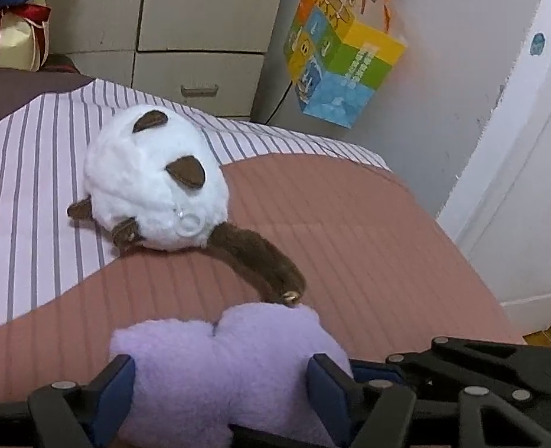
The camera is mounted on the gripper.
What depth would a depth sensor at the camera report for the white plush at pixel <154, 188>? Roughly is fine.

20 cm.

Which is at a greater distance from the camera, the spot at pixel <1, 163> or the lilac plush toy at pixel <214, 364>?

The spot at pixel <1, 163>.

the colourful paper bag at pixel <338, 57> vs the spot at pixel <118, 287>, which is further away

The colourful paper bag at pixel <338, 57>.

What's the depth of the spot at pixel <542, 42> in this frame? Roughly is fine.

50 cm.

Which is more close to camera, the spot at pixel <366, 126> or the spot at pixel <381, 322>?

The spot at pixel <381, 322>.

